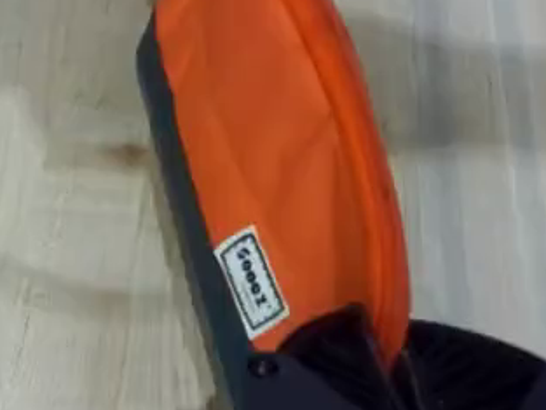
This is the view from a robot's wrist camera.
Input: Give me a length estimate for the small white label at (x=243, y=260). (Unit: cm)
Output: 3.4 centimetres
